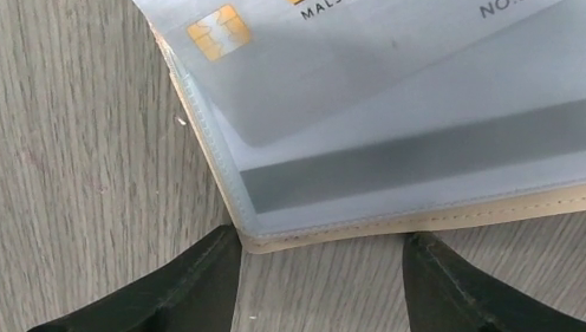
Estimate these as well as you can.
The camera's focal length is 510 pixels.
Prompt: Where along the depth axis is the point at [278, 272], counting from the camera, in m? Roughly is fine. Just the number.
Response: 0.16

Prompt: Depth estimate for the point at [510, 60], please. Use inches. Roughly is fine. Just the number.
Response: 4

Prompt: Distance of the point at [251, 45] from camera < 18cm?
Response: yep

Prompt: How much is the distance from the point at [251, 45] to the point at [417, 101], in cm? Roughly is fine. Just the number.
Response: 4

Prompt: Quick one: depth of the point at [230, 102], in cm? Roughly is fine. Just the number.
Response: 11

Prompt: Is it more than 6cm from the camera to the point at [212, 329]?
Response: yep

